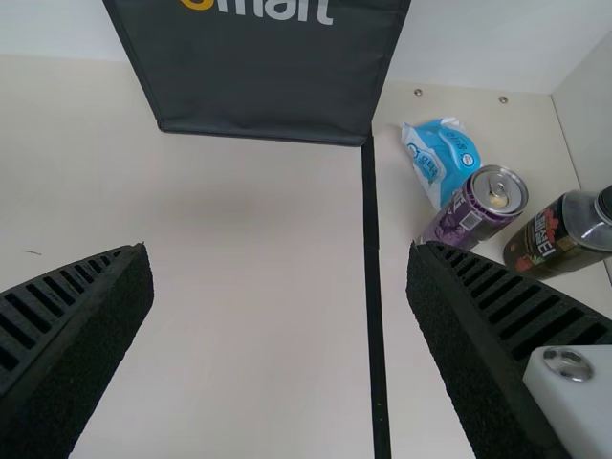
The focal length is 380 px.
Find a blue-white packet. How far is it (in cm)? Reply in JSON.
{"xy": [445, 155], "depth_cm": 47.2}
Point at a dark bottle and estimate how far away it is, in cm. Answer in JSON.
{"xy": [566, 238], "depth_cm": 37.2}
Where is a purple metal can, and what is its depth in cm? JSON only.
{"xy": [491, 198], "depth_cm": 34.0}
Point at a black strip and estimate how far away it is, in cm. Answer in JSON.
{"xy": [368, 167], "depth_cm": 52.0}
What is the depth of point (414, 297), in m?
0.11
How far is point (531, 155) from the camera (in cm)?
55.2
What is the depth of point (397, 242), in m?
0.47
